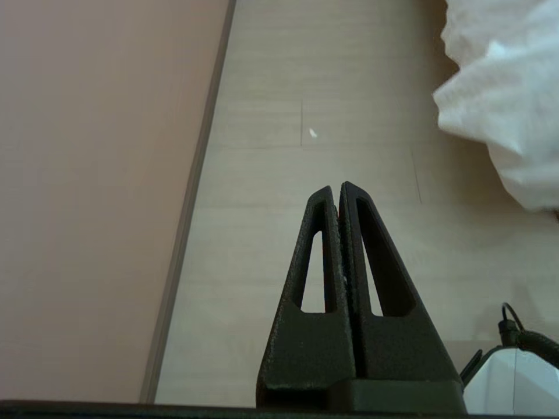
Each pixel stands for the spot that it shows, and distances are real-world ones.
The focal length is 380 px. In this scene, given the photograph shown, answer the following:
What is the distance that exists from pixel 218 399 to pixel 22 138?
549mm

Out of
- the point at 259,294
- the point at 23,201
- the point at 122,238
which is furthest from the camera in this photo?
the point at 259,294

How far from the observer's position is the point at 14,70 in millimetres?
430

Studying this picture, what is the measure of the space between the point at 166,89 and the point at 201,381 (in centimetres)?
59.7

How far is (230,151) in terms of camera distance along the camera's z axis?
1.04 meters

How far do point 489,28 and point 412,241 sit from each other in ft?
1.45

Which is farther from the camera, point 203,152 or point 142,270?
point 203,152

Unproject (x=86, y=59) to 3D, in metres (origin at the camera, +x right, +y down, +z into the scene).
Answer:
(-0.270, -0.212, 0.555)

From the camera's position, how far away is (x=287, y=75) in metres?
1.22

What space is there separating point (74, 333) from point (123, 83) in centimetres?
39.9

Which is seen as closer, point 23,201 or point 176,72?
point 23,201

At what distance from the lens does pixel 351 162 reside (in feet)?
3.27

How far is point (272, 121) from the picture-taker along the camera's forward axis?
43.48 inches

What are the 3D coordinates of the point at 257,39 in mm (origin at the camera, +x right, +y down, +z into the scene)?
(-75, -596, 1346)

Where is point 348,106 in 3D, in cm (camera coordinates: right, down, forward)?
(20.5, -30.3, 111.7)

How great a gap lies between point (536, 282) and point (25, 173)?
0.90 m

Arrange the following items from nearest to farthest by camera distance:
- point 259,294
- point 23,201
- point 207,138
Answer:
point 23,201
point 259,294
point 207,138

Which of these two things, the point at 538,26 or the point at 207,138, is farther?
the point at 207,138

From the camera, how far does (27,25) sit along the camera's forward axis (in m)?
0.45

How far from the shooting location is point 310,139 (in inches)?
41.54

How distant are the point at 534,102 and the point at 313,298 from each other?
53.1 centimetres

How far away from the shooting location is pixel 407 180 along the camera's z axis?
0.94 metres

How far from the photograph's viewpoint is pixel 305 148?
1.04 metres
